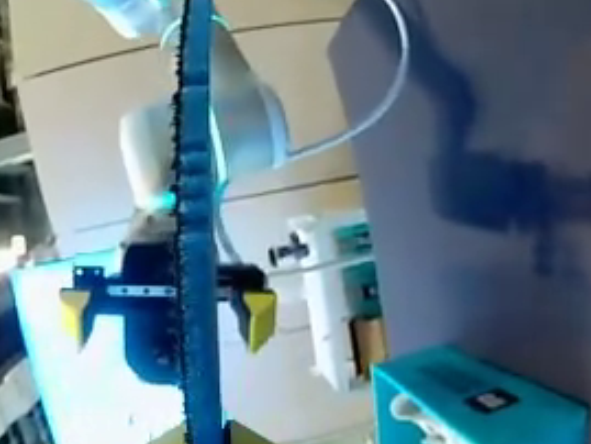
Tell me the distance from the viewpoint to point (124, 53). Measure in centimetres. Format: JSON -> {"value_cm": 199.8}
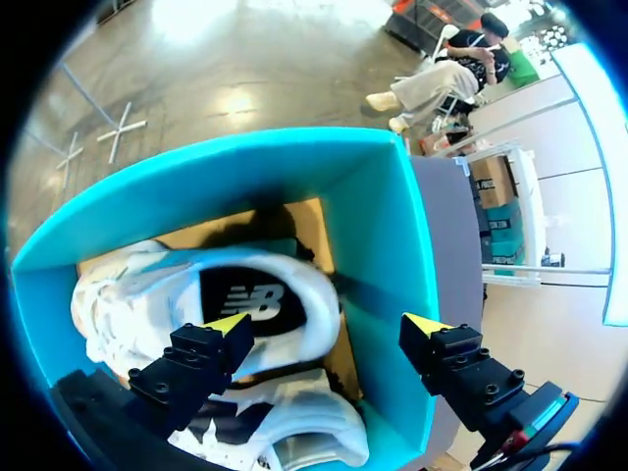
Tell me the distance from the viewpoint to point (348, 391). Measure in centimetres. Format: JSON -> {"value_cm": 23.0}
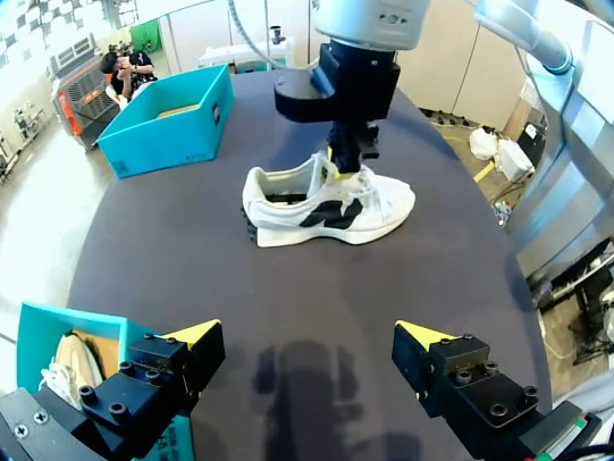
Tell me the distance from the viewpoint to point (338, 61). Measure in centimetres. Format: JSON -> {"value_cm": 16.7}
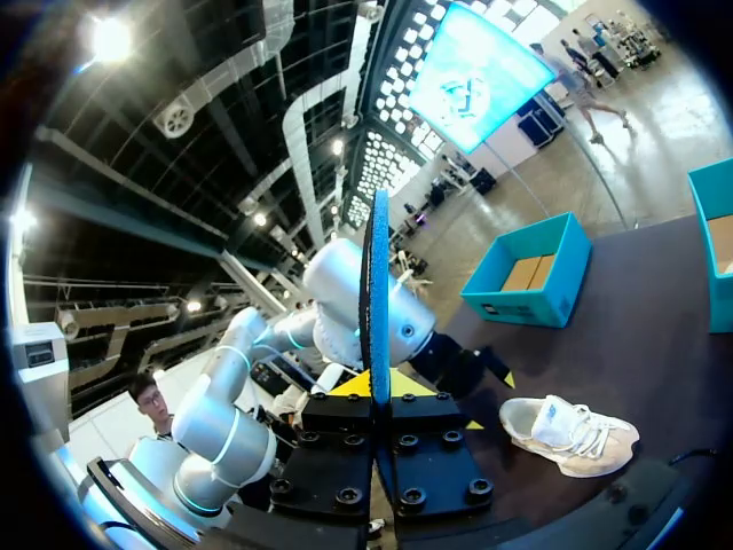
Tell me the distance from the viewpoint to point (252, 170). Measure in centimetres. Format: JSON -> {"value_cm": 483.4}
